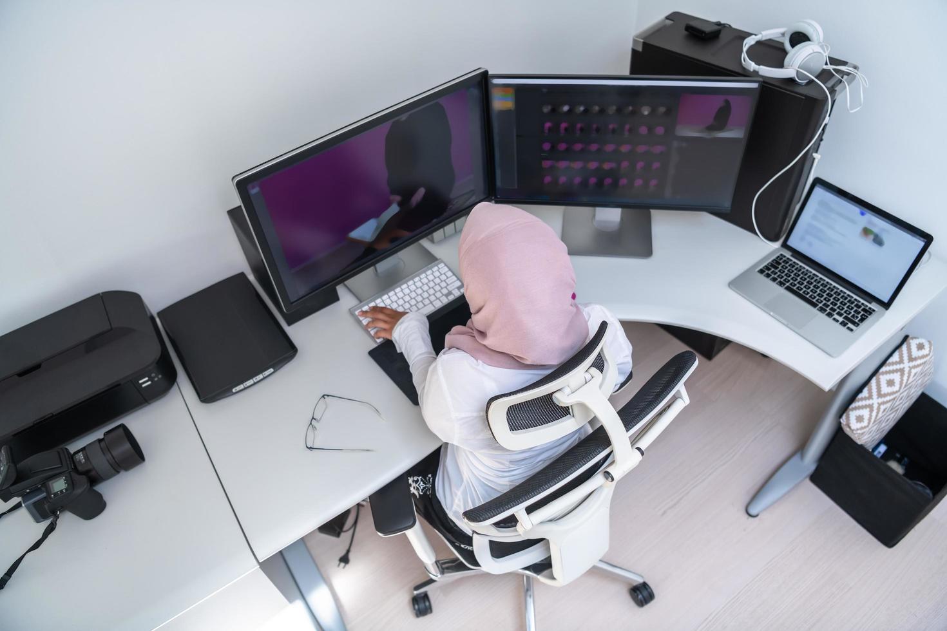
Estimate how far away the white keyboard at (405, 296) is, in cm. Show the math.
Edges: (359, 324), (454, 272)
Real size ≈ 27.4 cm
Size in pixels = √((454 − 359)² + (324 − 272)²) = 108 px
Focal length ≈ 630 px
Distance from the camera = focal length × real size / size in pixels = 630 × 27.4 / 108 = 159.8 cm
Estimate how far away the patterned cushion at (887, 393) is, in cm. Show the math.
Edges: (932, 343), (851, 439)
Real size ≈ 33.0 cm
Size in pixels = √((932 − 851)² + (439 − 343)²) = 126 px
Distance from the camera = focal length × real size / size in pixels = 630 × 33.0 / 126 = 165.0 cm
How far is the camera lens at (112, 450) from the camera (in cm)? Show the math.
Edges: (77, 471), (136, 439)
Real size ≈ 13.9 cm
Size in pixels = √((136 − 77)² + (471 − 439)²) = 67 px
Distance from the camera = focal length × real size / size in pixels = 630 × 13.9 / 67 = 130.7 cm
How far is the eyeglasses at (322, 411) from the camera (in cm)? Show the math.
Edges: (309, 417), (383, 417)
Real size ≈ 16.4 cm
Size in pixels = 383 − 309 = 74 px
Distance from the camera = focal length × real size / size in pixels = 630 × 16.4 / 74 = 139.6 cm
